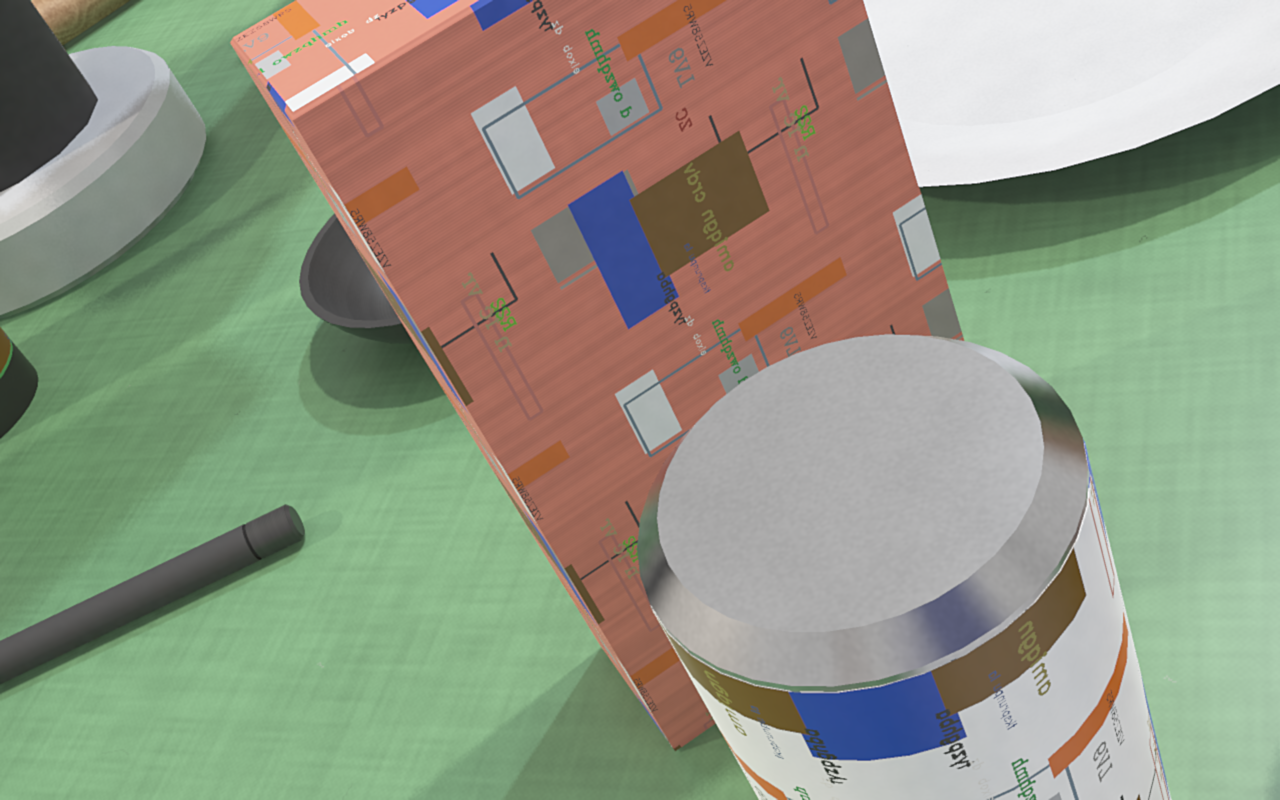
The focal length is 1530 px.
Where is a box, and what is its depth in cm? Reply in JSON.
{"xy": [608, 234], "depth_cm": 25.1}
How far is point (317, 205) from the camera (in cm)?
54.9
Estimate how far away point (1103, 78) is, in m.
0.429
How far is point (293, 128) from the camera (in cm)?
22.8
